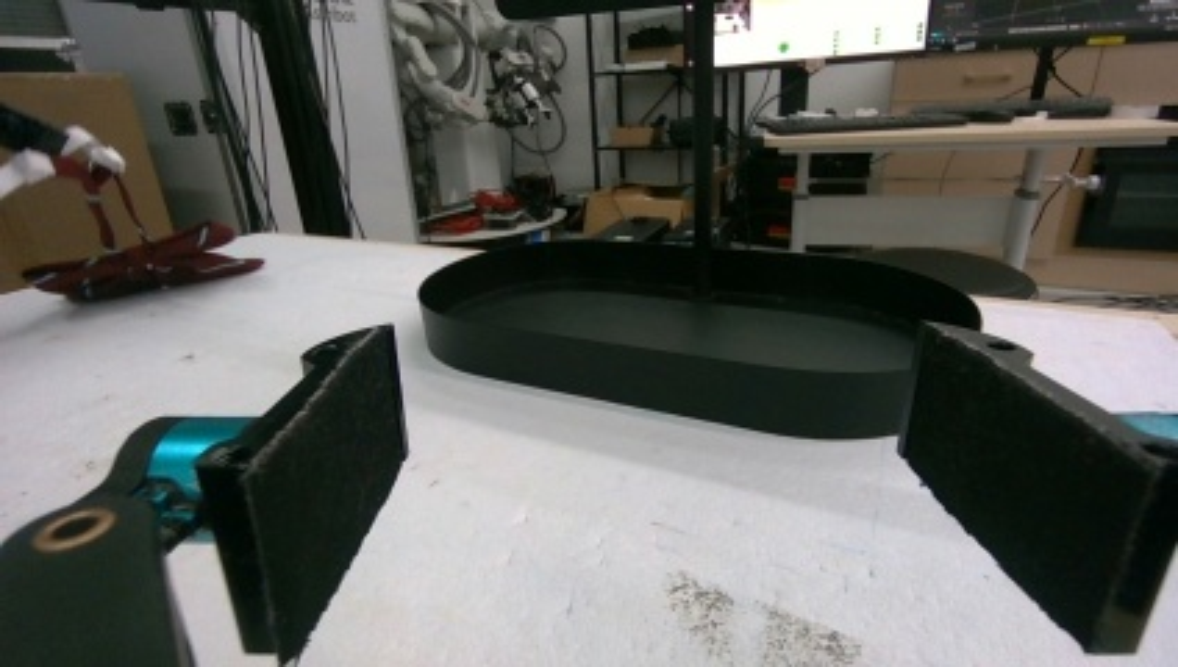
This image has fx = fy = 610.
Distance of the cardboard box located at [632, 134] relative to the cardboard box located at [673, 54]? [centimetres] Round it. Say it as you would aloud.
Forty-five centimetres
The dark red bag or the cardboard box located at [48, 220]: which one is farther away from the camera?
The cardboard box
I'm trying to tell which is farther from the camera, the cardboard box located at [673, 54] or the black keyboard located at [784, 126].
The cardboard box
